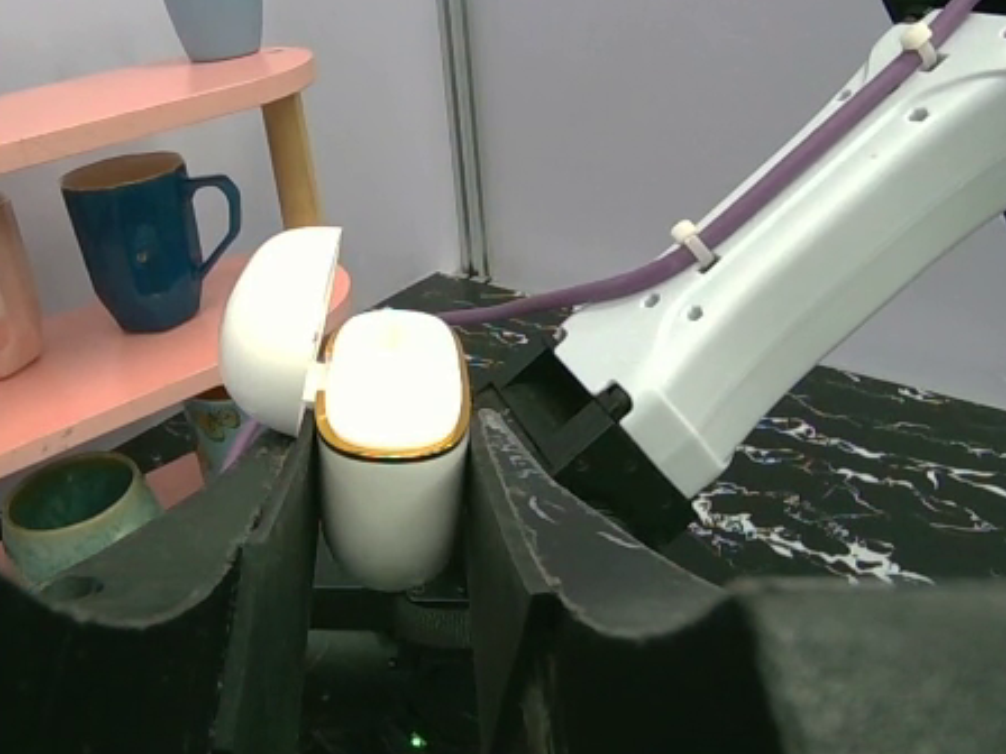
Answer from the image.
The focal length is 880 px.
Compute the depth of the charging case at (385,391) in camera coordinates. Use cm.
~12.7 centimetres

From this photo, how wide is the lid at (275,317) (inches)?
~0.6 inches

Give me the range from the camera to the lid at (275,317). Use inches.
~5.3 inches

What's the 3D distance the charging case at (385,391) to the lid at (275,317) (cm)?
~2.2 centimetres

